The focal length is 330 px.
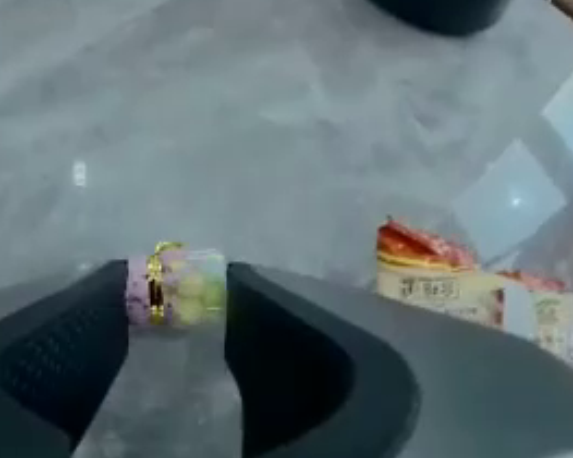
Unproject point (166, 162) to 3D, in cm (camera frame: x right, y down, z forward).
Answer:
(-5.5, -2.9, 14.6)

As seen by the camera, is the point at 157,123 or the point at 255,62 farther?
the point at 255,62

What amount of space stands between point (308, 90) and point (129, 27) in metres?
0.13

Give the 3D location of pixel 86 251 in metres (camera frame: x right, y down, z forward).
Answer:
(-0.081, 0.014, 0.125)

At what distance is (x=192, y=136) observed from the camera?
0.15 metres

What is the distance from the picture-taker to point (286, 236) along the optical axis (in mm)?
146

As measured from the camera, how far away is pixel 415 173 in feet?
0.56

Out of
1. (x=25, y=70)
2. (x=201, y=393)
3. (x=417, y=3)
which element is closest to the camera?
(x=201, y=393)

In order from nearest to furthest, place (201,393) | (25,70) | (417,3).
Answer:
(201,393) → (25,70) → (417,3)

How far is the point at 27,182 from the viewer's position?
12.8 cm

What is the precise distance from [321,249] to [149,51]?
152 millimetres

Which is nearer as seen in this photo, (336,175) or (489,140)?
(336,175)

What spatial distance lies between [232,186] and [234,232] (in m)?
0.02

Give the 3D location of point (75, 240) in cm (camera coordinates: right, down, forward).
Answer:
(-8.7, 1.0, 12.6)

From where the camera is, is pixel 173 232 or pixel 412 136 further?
pixel 412 136

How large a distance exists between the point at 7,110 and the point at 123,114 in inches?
2.96

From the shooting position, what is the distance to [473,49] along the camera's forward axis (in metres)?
0.22

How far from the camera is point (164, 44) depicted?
175 millimetres

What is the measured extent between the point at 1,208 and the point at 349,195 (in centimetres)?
16.4

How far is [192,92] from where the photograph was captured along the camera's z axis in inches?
6.48

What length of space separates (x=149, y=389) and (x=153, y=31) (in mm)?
202

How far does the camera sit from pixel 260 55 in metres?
0.18

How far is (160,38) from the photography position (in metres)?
0.18
